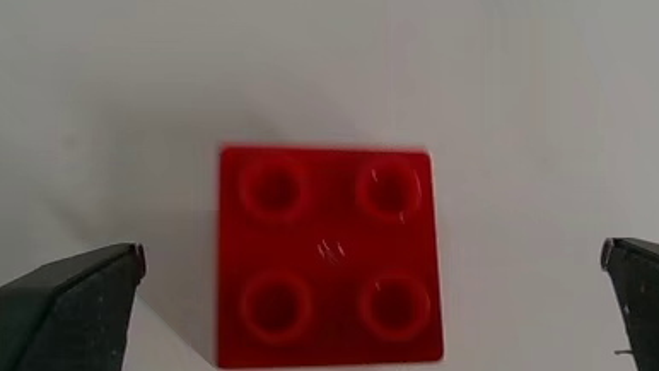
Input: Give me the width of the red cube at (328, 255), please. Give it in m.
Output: roughly 0.033 meters
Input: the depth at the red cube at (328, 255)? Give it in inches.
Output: Somewhere near 3.9 inches.
